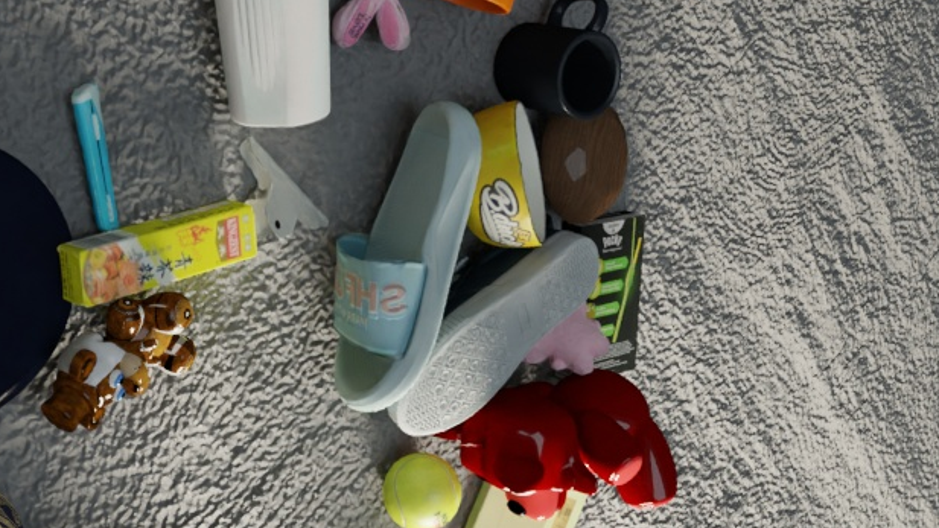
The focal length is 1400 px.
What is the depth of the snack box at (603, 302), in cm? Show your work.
Opposite edges: (602, 217), (633, 368)
Actual size parallel to the image plane: about 14.0 cm
Size in pixels = sqrt((633 - 602)^2 + (368 - 217)^2) = 154 px
Distance = focal length * actual size / size in pixels = 1400 * 14.0 / 154 = 127.3 cm
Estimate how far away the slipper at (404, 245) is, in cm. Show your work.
Opposite edges: (435, 101), (357, 411)
Actual size parallel to the image plane: about 24.4 cm
Size in pixels = sqrt((435 - 357)^2 + (411 - 101)^2) = 320 px
Distance = focal length * actual size / size in pixels = 1400 * 24.4 / 320 = 106.8 cm
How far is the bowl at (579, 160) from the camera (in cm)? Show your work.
Opposite edges: (584, 118), (584, 225)
Actual size parallel to the image plane: about 9.1 cm
Size in pixels = 225 - 118 = 107 px
Distance = focal length * actual size / size in pixels = 1400 * 9.1 / 107 = 119.1 cm
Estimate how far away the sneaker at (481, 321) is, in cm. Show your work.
Opposite edges: (393, 422), (584, 235)
Actual size parallel to the image plane: about 21.8 cm
Size in pixels = sqrt((584 - 393)^2 + (422 - 235)^2) = 267 px
Distance = focal length * actual size / size in pixels = 1400 * 21.8 / 267 = 114.3 cm
